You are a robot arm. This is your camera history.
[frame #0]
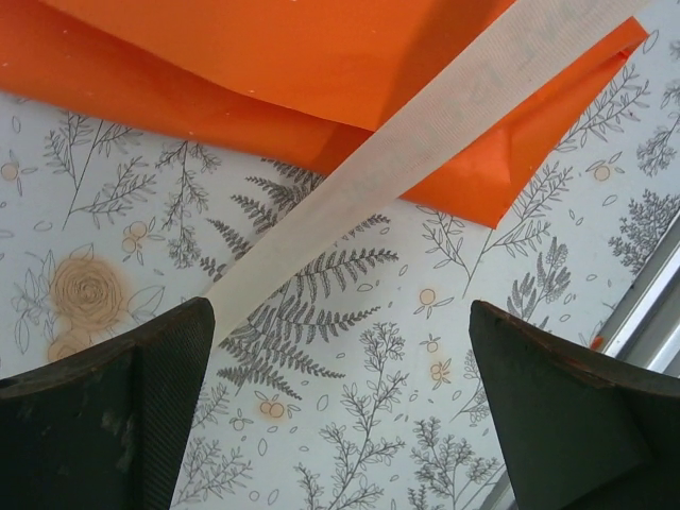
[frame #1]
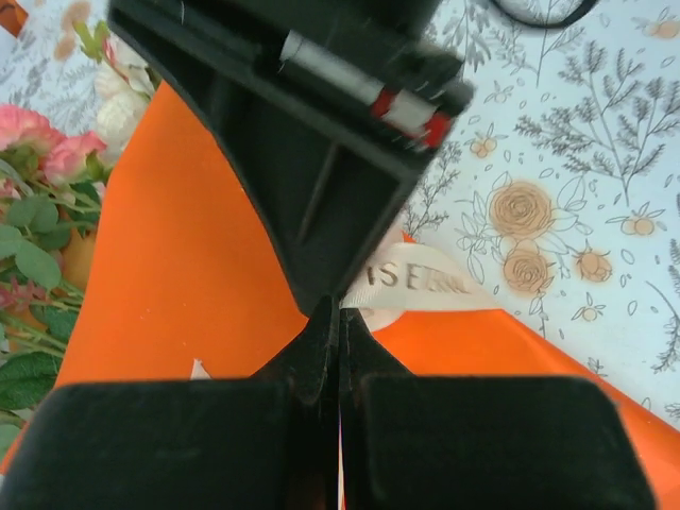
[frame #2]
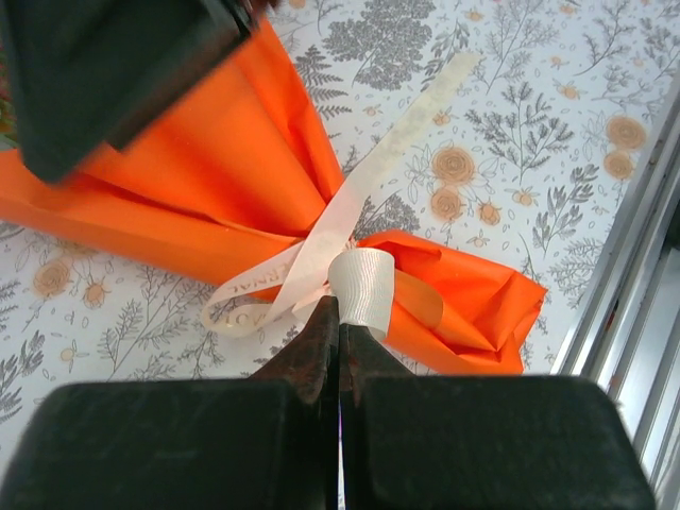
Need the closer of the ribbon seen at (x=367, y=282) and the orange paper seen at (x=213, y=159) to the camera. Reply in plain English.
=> The ribbon.
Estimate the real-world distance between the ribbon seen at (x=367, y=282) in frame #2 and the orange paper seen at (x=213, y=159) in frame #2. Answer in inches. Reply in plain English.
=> Roughly 8.5 in in a straight line.
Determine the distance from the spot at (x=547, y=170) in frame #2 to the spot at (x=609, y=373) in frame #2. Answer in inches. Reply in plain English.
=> Roughly 7.2 in.
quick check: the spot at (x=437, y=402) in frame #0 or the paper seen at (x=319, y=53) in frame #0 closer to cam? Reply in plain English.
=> The paper seen at (x=319, y=53) in frame #0 is in front.
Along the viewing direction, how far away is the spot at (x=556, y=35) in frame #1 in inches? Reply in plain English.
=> Around 11.6 in.
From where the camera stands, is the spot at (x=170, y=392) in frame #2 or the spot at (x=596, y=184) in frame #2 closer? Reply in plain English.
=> The spot at (x=170, y=392) in frame #2, I think.
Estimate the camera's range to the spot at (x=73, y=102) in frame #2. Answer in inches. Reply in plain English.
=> The spot at (x=73, y=102) in frame #2 sits about 4.6 in away.
